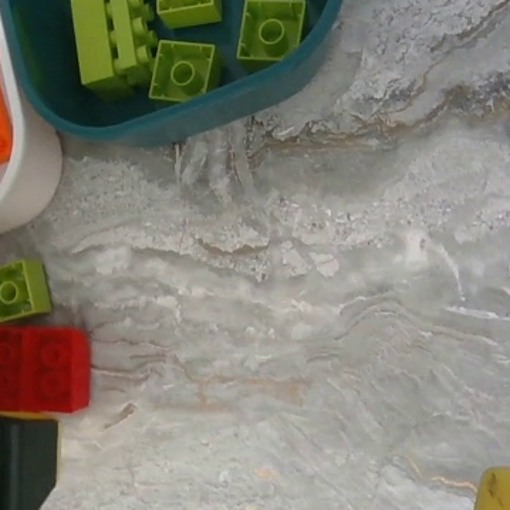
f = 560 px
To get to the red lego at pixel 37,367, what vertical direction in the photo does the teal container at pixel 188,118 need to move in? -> Down.
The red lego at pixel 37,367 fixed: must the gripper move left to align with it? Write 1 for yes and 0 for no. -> 1
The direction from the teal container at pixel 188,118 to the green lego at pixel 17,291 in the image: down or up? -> Down.
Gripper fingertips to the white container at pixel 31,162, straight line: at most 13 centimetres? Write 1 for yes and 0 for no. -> 0
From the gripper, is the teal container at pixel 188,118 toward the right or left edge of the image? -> Left.
